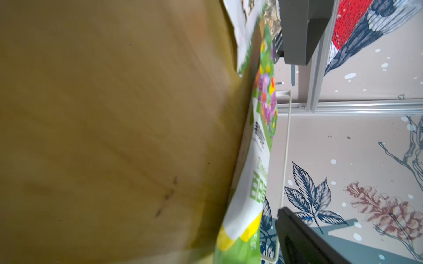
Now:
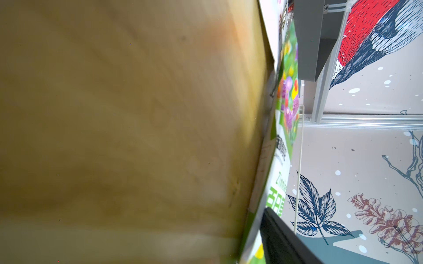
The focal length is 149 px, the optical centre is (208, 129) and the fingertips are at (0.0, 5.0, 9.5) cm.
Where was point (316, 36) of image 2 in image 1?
[305, 16]
